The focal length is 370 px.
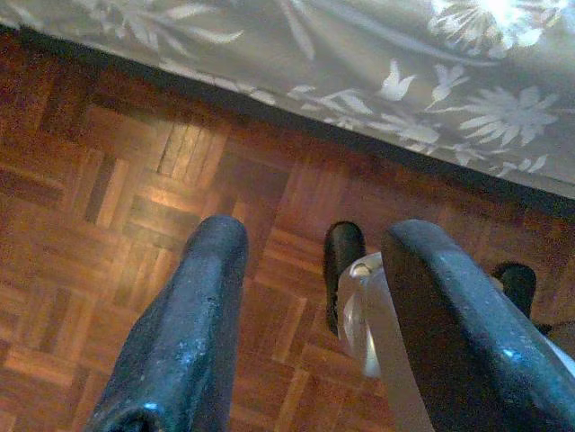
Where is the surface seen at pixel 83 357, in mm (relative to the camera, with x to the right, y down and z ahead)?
(-398, 280, 703)

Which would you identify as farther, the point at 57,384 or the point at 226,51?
the point at 57,384

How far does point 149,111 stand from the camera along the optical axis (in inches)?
26.70

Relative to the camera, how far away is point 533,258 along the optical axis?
0.650 meters

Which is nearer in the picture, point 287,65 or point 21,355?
point 287,65

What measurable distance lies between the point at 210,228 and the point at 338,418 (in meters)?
0.716

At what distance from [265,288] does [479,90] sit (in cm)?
49.2

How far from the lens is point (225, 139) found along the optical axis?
0.672m

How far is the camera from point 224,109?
65.8 centimetres

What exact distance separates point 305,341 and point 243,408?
0.601 ft

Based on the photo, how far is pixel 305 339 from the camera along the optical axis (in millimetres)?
680

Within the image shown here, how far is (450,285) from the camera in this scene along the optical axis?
69mm

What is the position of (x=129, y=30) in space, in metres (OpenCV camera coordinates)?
(-0.162, -0.192, 0.372)

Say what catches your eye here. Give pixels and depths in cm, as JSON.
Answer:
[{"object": "parquet floor", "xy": [109, 199], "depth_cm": 69.1}, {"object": "grey floral bedspread", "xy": [377, 54], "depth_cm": 30.1}]

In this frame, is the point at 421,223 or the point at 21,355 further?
the point at 21,355

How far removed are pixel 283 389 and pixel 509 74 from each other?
63.2cm

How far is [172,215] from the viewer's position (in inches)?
26.94

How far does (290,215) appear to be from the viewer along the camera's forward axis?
2.200ft
